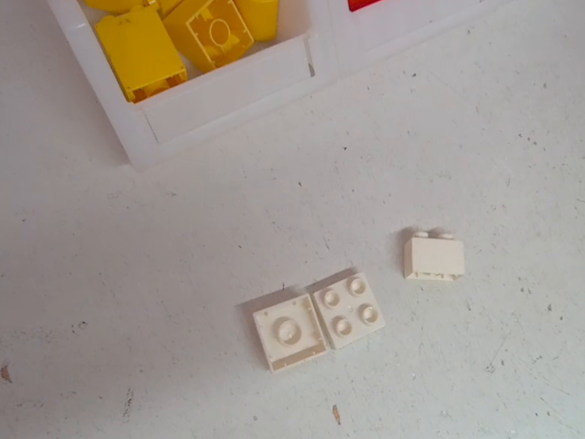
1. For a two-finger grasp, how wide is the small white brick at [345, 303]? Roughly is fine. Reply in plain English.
Just about 0.03 m.
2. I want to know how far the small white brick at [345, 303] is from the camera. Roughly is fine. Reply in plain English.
I'd say 0.28 m.
